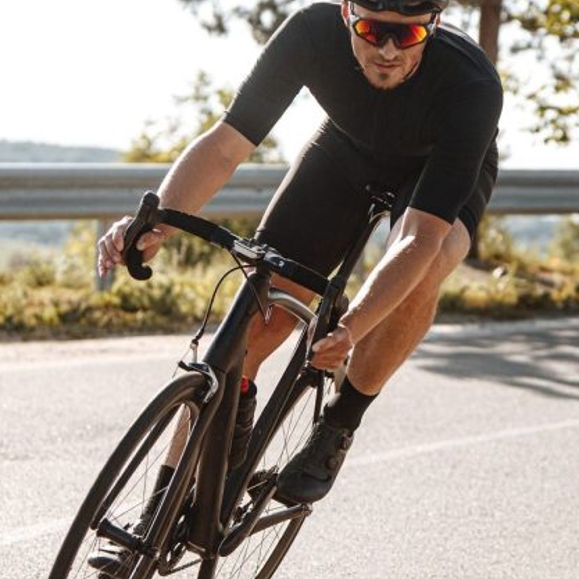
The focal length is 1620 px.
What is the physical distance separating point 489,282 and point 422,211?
33.5 feet

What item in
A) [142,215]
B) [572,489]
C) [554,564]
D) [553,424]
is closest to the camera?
[142,215]

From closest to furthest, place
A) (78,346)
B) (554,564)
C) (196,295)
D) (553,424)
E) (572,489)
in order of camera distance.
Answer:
(554,564), (572,489), (553,424), (78,346), (196,295)

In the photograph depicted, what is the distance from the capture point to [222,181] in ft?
15.7

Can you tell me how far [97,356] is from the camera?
988cm

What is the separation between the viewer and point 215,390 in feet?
13.9

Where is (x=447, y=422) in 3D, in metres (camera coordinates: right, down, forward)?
(0.82, 0.69, 8.38)

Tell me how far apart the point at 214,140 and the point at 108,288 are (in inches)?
293

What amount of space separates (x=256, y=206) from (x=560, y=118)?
9.00m

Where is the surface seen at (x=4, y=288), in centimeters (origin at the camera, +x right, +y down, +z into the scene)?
(-214, -1, 1217)

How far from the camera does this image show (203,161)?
4.64 meters

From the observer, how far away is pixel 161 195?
453 cm

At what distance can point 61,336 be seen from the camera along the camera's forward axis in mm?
10663

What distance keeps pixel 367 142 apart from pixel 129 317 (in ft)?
22.4

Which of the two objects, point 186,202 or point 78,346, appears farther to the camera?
point 78,346

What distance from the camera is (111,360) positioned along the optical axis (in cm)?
975

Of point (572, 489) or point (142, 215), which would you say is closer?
point (142, 215)

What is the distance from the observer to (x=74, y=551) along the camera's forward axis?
3923 mm

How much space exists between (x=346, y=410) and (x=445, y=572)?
98 centimetres

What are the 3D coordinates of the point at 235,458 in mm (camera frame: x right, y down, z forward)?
(-153, 479, 4556)

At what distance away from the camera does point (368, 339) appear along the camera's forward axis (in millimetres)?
4944

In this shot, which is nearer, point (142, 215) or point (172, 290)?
point (142, 215)

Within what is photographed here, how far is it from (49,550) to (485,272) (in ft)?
36.9
